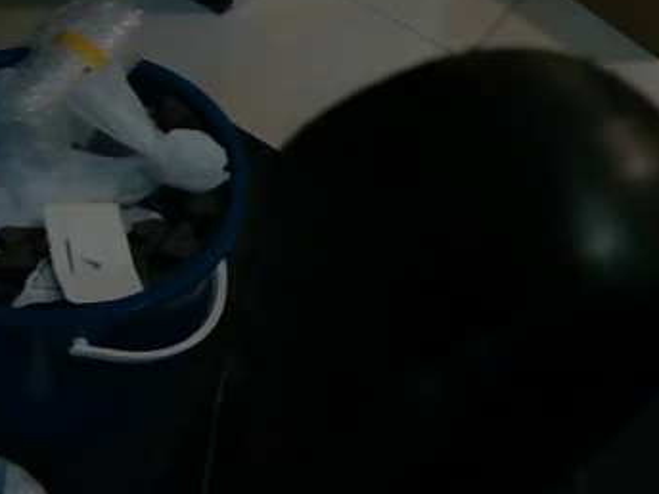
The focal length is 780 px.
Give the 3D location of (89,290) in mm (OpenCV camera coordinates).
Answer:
(-165, 30, 517)

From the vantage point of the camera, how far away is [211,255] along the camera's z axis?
1.798ft

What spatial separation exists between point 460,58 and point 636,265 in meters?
0.02

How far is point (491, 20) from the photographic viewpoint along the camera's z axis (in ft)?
4.21

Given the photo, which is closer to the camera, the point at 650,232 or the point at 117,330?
the point at 650,232

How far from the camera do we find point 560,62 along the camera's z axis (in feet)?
0.18

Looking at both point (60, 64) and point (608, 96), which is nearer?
point (608, 96)

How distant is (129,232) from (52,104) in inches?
4.38

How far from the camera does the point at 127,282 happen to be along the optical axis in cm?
53.6

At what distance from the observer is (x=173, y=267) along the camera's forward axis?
0.56 m

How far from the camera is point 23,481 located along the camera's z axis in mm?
641

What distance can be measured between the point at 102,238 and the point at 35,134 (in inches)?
3.80

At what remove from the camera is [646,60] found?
131.5cm

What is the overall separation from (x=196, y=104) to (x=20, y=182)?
15.9 cm

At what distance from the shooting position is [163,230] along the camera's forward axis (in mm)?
581

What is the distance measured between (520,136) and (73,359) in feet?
1.74

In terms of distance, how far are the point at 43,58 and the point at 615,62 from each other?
1.02 metres

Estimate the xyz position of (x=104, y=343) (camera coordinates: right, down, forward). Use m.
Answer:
(-0.158, 0.068, 0.531)

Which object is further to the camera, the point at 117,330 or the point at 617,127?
the point at 117,330

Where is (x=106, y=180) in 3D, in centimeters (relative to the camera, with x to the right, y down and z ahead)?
(-17.1, -5.0, 57.7)

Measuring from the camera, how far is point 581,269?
0.147 feet
